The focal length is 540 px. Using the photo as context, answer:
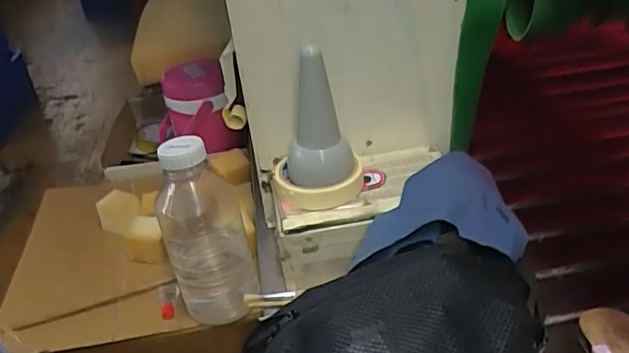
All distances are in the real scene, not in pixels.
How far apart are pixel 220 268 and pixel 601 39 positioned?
38.33 inches

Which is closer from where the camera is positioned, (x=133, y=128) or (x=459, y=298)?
(x=459, y=298)

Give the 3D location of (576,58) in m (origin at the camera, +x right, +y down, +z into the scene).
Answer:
(0.513, -0.231, 1.056)

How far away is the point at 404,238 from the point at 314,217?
3.89 inches

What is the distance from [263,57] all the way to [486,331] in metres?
0.41

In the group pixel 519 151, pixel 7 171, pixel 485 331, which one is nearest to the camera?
pixel 485 331

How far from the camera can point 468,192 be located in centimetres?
51.0

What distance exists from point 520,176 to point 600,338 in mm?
325

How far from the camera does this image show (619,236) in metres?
0.69

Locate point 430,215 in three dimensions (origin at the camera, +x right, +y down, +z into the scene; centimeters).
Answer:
(10.1, 3.4, 46.8)

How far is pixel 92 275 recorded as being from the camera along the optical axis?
2.677ft

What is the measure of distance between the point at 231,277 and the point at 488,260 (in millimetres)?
306

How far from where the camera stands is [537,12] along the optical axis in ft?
1.66

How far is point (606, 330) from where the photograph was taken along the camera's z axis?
1.666 feet

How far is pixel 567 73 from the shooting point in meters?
1.01

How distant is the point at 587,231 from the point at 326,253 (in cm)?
37.8

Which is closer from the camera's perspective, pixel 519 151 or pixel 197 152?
pixel 197 152

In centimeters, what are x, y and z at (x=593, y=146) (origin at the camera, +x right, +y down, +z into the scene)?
(43.2, -4.6, 83.5)

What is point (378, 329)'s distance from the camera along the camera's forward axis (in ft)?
1.36

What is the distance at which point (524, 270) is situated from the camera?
0.51m

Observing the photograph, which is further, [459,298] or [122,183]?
[122,183]

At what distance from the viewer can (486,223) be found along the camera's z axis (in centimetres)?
50.1

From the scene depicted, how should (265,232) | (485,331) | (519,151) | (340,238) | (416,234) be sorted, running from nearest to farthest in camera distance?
(485,331), (416,234), (340,238), (265,232), (519,151)
